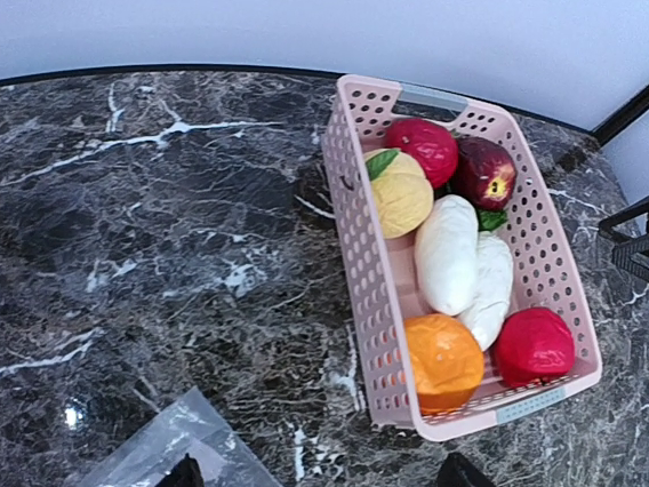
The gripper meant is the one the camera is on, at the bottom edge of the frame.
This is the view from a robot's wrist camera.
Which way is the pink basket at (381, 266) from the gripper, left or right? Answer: Hmm, right.
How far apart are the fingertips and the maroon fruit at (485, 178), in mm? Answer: 326 mm, roughly.
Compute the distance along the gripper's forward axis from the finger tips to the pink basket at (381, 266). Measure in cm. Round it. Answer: Approx. 17 cm.
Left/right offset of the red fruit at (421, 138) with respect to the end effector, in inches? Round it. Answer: Best guess: 4 in right.
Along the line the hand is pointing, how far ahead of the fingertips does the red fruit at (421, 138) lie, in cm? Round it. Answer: The red fruit at (421, 138): 29 cm.
